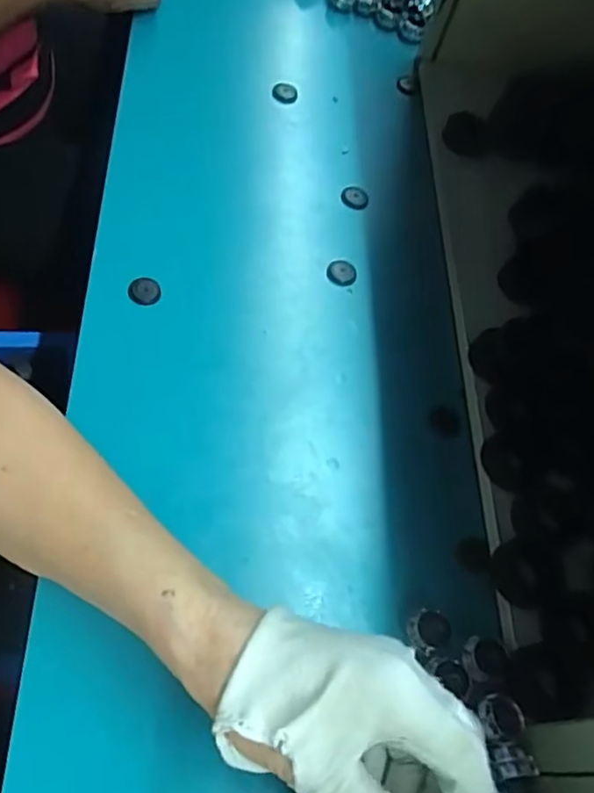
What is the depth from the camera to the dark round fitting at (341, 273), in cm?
45.2
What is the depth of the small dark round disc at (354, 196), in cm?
49.0
